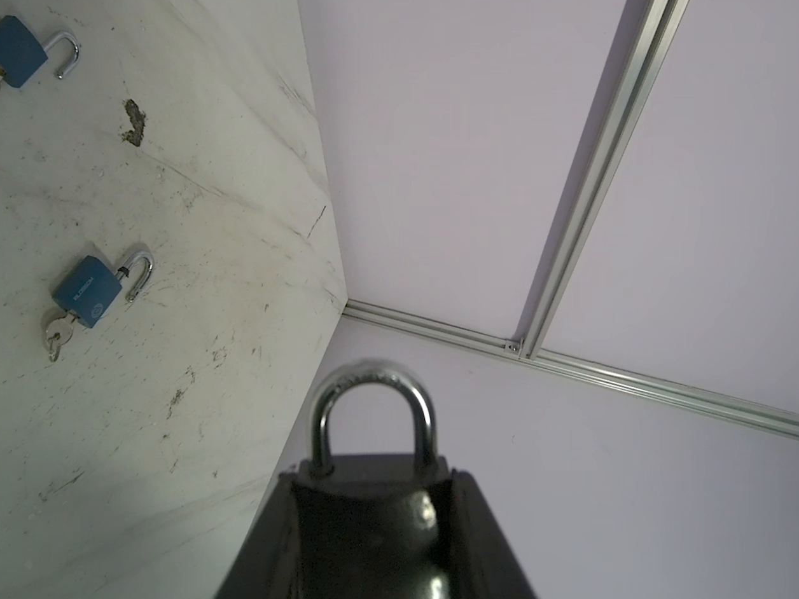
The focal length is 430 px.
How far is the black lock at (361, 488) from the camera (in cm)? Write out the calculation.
Physical size ≈ 3.2 cm
Edges: (295, 488), (450, 488)
Size in the image = 450 − 295 = 155 px
Distance from the camera = focal length × physical size / size in the image = 430 × 3.2 / 155 = 8.9 cm
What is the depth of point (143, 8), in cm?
31.0
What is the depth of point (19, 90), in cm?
24.4
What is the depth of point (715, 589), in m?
0.642
